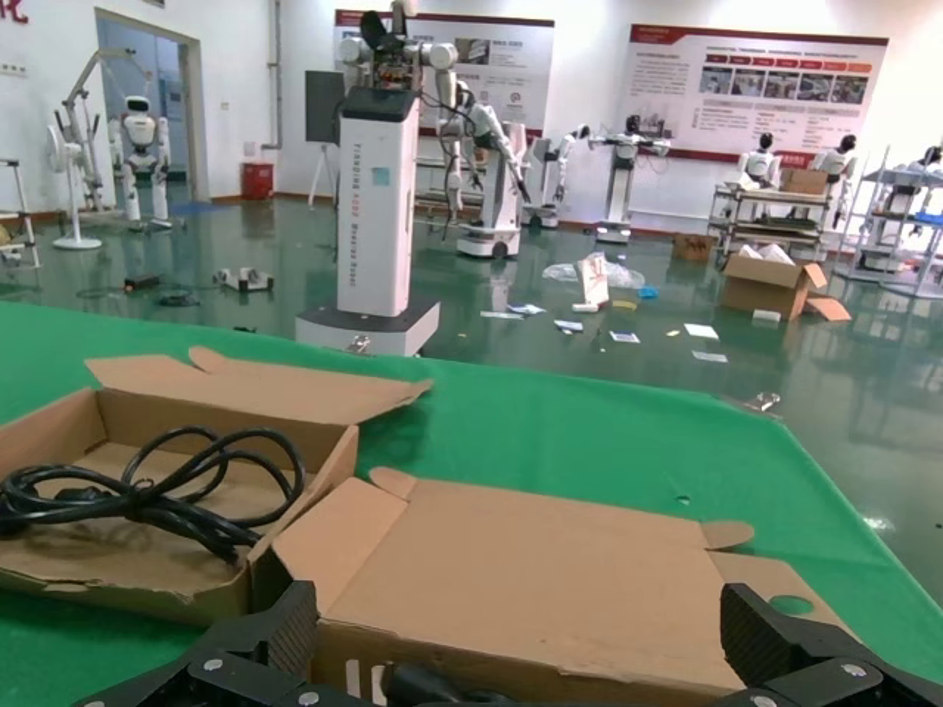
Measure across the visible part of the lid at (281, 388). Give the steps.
True size ≈ 30.4 cm
Edge pixels: (89, 361), (402, 406)
Size in pixels = √((402 − 89)² + (406 − 361)²) = 316 px
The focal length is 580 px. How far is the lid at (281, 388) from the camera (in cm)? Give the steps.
Distance = focal length × true size ÷ size in pixels = 580 × 30.4 ÷ 316 = 55.8 cm
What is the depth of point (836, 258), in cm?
630.8
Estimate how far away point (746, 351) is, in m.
3.61
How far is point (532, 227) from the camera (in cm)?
728.0
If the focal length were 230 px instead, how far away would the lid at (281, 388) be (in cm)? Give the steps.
Distance = focal length × true size ÷ size in pixels = 230 × 30.4 ÷ 316 = 22.1 cm
